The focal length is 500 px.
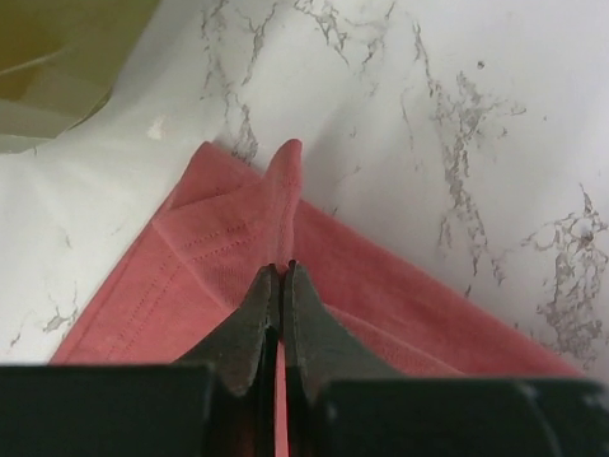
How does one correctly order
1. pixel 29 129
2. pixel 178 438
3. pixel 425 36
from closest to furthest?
1. pixel 178 438
2. pixel 29 129
3. pixel 425 36

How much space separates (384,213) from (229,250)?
70 millimetres

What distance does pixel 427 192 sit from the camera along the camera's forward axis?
22.1cm

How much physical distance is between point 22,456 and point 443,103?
8.45 inches

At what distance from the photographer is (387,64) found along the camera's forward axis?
0.712 feet

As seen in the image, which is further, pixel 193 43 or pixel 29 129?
pixel 193 43

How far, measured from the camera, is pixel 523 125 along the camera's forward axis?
0.218 m

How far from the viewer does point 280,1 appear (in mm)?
216

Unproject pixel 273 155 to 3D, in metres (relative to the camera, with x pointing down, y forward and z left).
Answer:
(-0.032, 0.221, 0.014)

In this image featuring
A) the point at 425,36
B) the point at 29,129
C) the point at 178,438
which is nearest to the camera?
the point at 178,438

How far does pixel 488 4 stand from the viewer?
0.703ft

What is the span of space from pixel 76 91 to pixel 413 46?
13.9 centimetres

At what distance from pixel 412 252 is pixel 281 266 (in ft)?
0.322

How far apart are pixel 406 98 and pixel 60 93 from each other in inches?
5.46

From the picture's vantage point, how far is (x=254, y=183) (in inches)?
8.68

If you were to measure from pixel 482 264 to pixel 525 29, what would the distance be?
0.103 metres

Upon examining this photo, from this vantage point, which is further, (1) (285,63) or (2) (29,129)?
(1) (285,63)

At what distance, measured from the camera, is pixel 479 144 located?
21.9cm

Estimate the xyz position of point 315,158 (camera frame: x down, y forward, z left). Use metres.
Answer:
(-0.031, 0.221, -0.005)

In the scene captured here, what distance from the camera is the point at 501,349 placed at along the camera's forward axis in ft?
0.736

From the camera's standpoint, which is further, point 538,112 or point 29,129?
point 538,112

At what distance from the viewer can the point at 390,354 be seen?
0.724 ft

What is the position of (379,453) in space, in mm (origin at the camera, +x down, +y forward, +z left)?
(14, 31, -5)
